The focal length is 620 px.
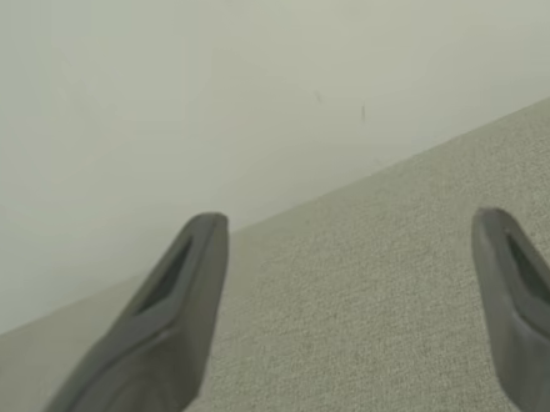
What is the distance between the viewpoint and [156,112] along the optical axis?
0.699m

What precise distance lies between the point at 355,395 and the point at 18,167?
609 mm

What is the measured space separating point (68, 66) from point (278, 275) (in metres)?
0.406

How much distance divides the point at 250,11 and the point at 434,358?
0.453 meters

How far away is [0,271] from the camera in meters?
0.854

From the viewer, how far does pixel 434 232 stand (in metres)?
0.353

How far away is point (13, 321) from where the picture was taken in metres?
0.891

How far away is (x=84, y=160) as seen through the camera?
0.747 meters

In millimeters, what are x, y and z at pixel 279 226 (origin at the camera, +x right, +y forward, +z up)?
(5, 486, -17)

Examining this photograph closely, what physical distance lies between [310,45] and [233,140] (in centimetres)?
13.9

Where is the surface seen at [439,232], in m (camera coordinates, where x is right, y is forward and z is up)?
(0.097, 0.350, -0.016)

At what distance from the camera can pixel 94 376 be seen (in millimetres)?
80

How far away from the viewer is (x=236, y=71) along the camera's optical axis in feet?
2.155

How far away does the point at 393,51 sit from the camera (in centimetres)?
61.0

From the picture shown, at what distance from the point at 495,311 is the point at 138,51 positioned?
63.2 cm

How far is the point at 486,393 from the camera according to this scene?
0.236 metres

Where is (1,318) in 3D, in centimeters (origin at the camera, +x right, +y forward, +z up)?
(-36.4, 89.2, -15.5)
